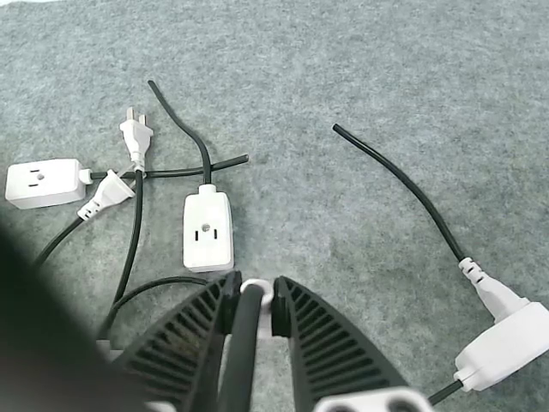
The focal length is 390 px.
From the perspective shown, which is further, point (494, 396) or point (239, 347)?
point (494, 396)

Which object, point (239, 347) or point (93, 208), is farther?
point (93, 208)

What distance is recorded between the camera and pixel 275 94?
0.308m

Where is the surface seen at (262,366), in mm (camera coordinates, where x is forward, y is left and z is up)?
(229, 12, -94)

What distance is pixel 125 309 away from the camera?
25.4cm

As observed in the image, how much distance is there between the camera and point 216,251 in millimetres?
241

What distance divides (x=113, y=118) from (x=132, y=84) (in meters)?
0.036

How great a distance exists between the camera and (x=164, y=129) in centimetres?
30.9

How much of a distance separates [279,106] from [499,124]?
0.158m

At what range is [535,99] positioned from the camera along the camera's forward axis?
273 millimetres

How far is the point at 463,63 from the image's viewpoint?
0.294 metres

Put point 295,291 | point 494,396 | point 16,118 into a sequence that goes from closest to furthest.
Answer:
point 295,291, point 494,396, point 16,118

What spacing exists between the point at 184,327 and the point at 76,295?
0.204 m

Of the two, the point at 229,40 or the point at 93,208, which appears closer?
the point at 93,208

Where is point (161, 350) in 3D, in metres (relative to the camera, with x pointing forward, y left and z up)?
(0.089, 0.028, -0.033)

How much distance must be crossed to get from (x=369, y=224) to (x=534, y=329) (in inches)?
4.12

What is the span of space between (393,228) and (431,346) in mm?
72

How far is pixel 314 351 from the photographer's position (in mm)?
93

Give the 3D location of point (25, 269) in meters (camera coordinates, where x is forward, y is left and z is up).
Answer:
(0.278, 0.184, -0.045)

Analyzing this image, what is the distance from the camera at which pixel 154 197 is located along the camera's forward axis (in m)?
0.285

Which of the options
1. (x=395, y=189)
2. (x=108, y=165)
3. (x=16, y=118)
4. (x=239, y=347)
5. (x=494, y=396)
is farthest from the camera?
(x=16, y=118)

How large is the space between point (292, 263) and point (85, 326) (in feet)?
0.467

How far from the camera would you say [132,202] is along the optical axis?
285 millimetres
